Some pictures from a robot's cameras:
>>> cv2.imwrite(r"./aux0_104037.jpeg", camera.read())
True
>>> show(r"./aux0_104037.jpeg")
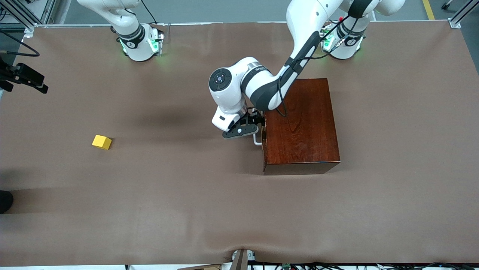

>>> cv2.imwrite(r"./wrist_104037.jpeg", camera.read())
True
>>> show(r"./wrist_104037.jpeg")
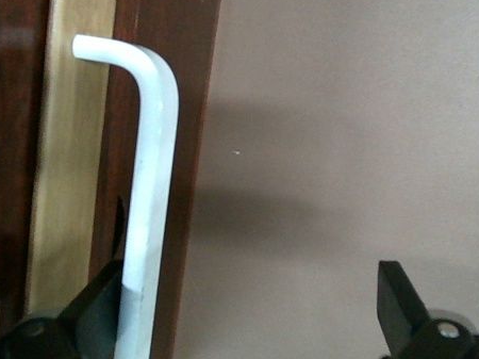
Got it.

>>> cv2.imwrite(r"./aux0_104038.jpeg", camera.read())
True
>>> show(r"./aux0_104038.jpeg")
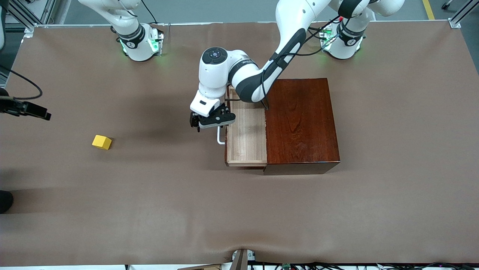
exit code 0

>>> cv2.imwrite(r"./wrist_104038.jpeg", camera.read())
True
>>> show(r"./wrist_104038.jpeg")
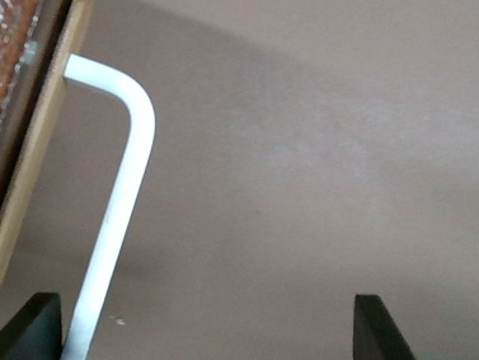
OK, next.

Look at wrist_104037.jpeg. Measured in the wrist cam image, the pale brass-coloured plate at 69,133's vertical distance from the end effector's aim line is six centimetres up.
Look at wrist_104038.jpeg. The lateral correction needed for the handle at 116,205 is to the left.
